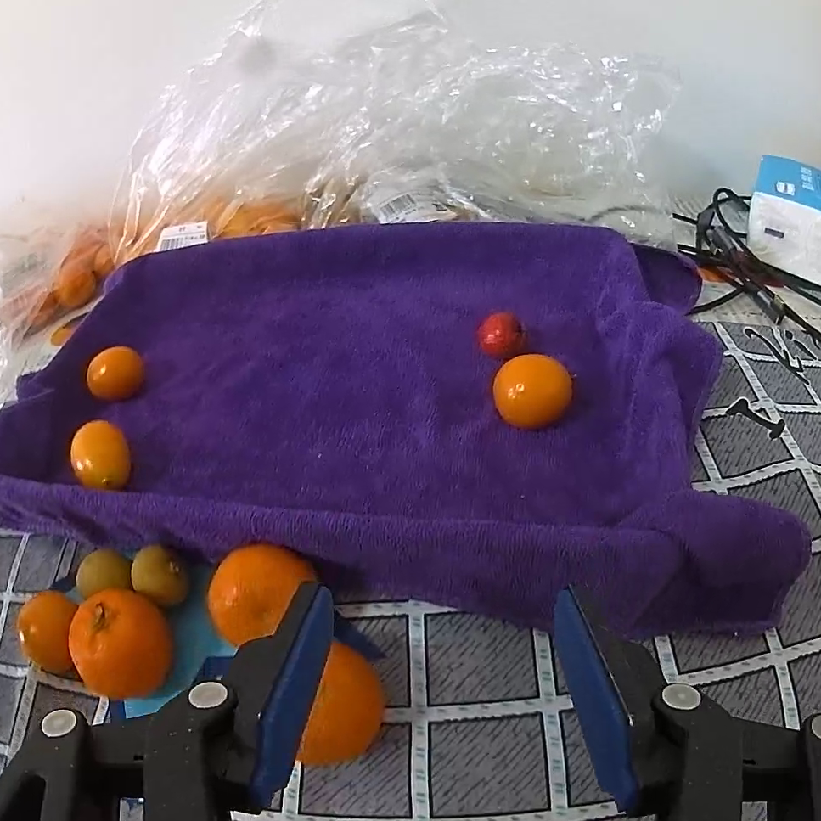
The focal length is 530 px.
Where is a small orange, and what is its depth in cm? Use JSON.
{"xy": [532, 387], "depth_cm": 20.8}
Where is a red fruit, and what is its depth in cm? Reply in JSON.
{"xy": [499, 334], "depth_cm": 23.8}
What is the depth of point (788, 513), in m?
0.15
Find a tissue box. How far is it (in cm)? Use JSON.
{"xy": [801, 218], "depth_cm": 27.1}
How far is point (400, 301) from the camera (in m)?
0.29
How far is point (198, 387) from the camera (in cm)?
26.1
